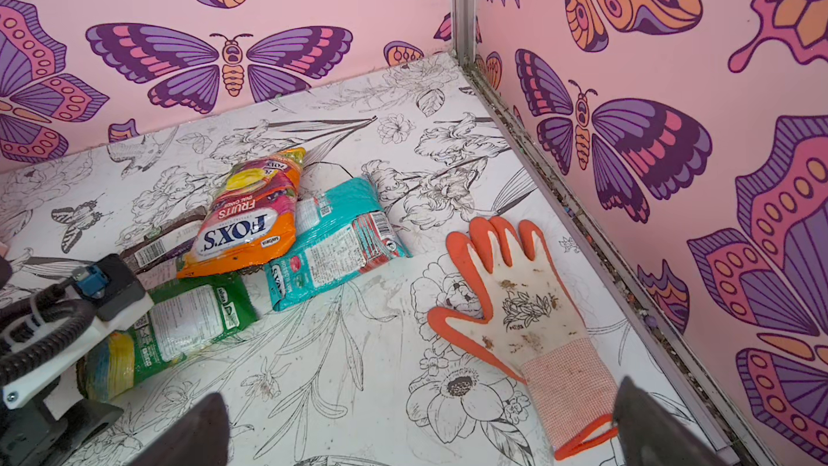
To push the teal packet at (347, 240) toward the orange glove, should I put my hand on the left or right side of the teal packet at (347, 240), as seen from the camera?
left
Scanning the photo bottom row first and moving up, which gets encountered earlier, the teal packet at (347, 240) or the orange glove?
the orange glove
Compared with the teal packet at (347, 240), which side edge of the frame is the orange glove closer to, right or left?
right
